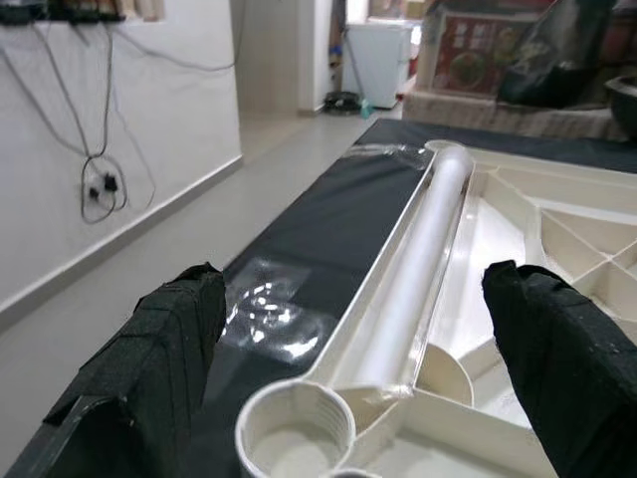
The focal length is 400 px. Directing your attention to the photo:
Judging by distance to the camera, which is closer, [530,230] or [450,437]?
[450,437]

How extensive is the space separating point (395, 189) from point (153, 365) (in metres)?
0.466

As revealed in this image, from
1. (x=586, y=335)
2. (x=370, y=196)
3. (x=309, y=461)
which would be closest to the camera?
(x=586, y=335)

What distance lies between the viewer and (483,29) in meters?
0.994

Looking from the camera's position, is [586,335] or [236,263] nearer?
[586,335]

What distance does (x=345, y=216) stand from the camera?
44.0 cm

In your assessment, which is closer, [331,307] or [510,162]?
[331,307]

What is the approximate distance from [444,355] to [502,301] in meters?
0.139

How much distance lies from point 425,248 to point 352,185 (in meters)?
0.213

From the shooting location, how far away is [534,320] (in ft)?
0.265

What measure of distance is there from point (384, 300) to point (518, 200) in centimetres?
24.3

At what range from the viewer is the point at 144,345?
69mm

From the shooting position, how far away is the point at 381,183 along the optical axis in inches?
20.59

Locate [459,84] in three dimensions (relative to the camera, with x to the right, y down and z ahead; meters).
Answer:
(0.372, -0.405, 1.064)

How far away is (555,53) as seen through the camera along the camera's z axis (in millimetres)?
958

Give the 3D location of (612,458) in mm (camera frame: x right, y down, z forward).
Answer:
(45, 34, 63)

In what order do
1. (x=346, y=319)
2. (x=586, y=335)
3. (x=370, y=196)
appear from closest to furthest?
1. (x=586, y=335)
2. (x=346, y=319)
3. (x=370, y=196)

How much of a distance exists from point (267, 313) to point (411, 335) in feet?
0.366

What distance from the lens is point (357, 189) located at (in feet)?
1.658

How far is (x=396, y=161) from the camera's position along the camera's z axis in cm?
59.2

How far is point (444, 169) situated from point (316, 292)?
232mm

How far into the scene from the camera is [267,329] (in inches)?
11.27

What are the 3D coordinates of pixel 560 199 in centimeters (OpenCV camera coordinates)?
(28.8, -4.5, 47.9)
